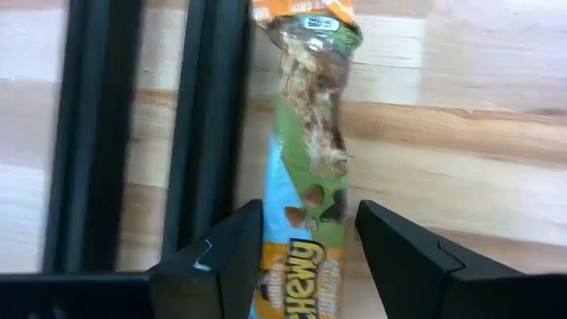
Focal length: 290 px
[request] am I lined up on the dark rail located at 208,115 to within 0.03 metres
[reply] No.
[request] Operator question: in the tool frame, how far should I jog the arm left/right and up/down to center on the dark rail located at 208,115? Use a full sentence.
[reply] The in-plane displacement from the gripper axis to the dark rail located at 208,115 amounts to 39 millimetres to the left and 35 millimetres up.
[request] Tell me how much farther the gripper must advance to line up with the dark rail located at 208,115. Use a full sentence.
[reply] In the pointing direction, the distance still to close between the jaws and the dark rail located at 208,115 is 11 millimetres.
